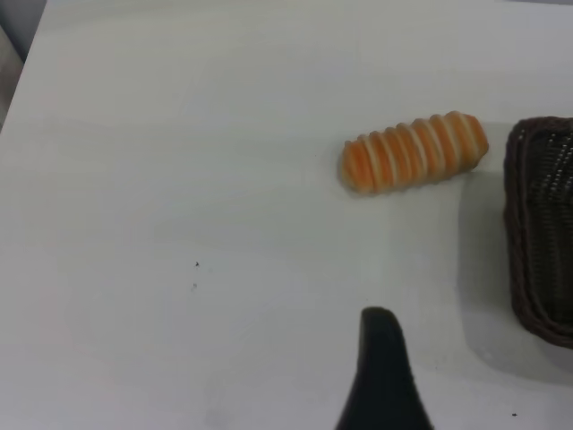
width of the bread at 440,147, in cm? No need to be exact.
around 6 cm
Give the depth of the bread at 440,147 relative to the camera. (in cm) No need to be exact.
around 52 cm
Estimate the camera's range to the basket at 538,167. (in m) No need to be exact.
around 0.51 m
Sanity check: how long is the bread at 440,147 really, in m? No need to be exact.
around 0.15 m
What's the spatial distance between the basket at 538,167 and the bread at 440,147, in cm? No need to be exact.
around 9 cm
